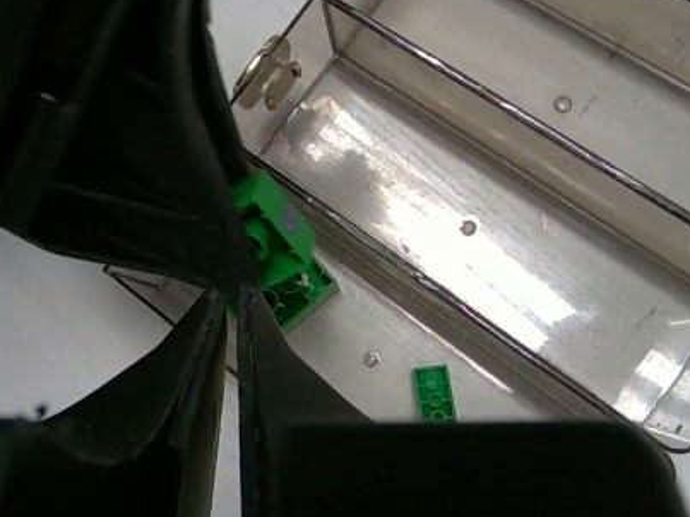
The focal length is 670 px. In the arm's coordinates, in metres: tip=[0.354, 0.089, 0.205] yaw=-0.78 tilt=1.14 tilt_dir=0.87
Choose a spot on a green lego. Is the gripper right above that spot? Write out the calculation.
Green lego: pixel (297, 269)
Spot straight below the gripper: (319, 357)
Gap right in the image ~ 0.004 m
Gap up in the image ~ 0.023 m
Image right, in the arm's axes = (cos(yaw), sin(yaw)) = (cos(-0.78), sin(-0.78)) = (0.711, -0.703)
Image up, in the arm's axes = (-sin(yaw), cos(yaw)) = (0.703, 0.711)
Move = gap right * image right + gap up * image up = 0.004 * (0.711, -0.703) + 0.023 * (0.703, 0.711) = (0.019, 0.014) m
New position = tip + move = (0.354, 0.089) + (0.019, 0.014) = (0.373, 0.103) m
Distance to move = sqrt(0.019**2 + 0.014**2) = 0.024 m
Lined up (within 0.02 m)? 0.024 >= 0.02, so no
